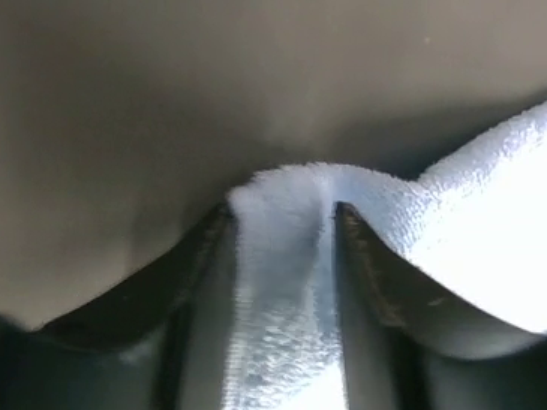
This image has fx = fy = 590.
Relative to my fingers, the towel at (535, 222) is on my right.
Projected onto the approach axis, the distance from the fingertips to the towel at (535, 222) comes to 42 millimetres.
